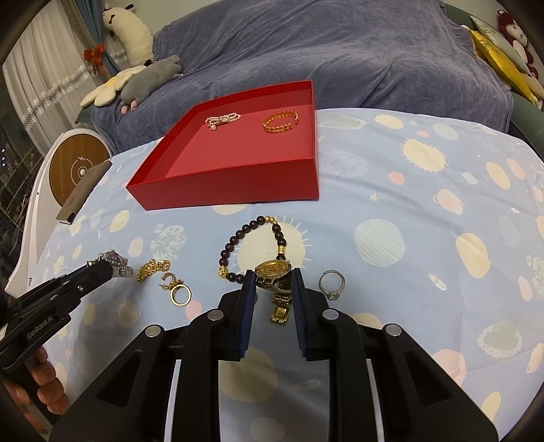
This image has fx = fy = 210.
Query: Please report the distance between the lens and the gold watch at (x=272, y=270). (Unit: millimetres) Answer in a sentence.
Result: The range from the camera to the gold watch at (x=272, y=270) is 132 mm.
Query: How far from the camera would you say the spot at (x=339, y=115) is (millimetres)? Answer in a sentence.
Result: Seen from the camera, the spot at (x=339, y=115) lies at a depth of 299 mm.
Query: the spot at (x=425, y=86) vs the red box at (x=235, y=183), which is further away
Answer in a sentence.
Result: Looking at the spot at (x=425, y=86) and the red box at (x=235, y=183), the one further back is the spot at (x=425, y=86).
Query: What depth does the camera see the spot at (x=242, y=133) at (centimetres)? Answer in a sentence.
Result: The z-distance from the camera to the spot at (x=242, y=133) is 32.6 cm.
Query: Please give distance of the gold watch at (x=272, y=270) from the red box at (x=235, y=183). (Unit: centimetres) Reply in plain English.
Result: Straight-line distance, the gold watch at (x=272, y=270) to the red box at (x=235, y=183): 10.2 cm.
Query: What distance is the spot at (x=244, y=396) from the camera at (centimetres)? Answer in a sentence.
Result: The camera sees the spot at (x=244, y=396) at a depth of 11.0 cm.
